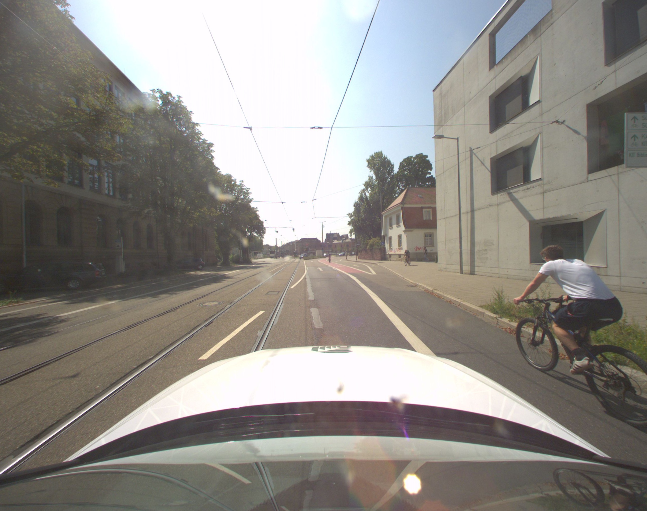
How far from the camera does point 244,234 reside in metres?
48.2

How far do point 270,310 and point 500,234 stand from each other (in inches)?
484

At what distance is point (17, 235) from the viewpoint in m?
15.2

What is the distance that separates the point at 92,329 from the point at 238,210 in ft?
108

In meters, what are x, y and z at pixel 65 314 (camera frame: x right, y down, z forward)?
(-7.30, 1.66, 6.73)

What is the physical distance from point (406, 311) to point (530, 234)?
8558 millimetres

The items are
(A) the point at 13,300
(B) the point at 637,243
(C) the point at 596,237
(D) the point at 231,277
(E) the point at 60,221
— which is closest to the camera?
(B) the point at 637,243

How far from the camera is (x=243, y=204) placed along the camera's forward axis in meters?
36.3

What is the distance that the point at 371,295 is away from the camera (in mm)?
8741

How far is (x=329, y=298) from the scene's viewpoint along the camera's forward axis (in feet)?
26.8

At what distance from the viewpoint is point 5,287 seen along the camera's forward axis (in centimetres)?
1161

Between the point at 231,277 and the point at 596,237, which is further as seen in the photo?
the point at 231,277

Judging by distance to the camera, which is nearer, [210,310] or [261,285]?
[210,310]

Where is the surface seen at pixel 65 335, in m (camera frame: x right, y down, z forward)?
(-5.18, 1.59, 4.78)

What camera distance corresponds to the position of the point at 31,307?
820cm

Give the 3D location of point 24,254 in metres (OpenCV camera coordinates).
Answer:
(-18.92, 0.01, 15.07)

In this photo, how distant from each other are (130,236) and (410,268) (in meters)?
28.3

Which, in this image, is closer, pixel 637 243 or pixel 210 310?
pixel 210 310

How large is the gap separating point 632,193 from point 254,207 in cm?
3980

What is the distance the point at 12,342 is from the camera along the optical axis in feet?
14.7

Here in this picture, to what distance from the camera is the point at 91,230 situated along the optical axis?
20.3 metres

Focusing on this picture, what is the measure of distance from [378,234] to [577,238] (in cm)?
4079

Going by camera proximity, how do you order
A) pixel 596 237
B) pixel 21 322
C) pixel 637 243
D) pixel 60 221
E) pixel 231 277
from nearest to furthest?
pixel 21 322
pixel 637 243
pixel 596 237
pixel 231 277
pixel 60 221
